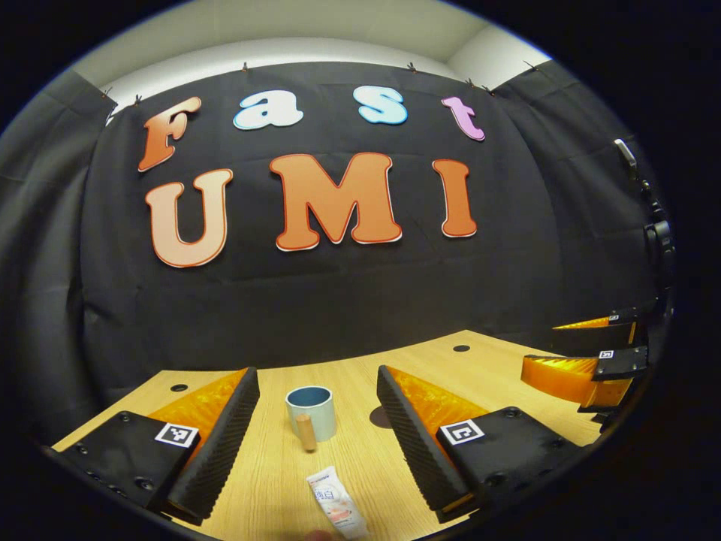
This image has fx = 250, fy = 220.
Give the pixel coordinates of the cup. column 311, row 414
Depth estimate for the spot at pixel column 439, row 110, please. 83.7 centimetres
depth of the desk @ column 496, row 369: 49.7 centimetres
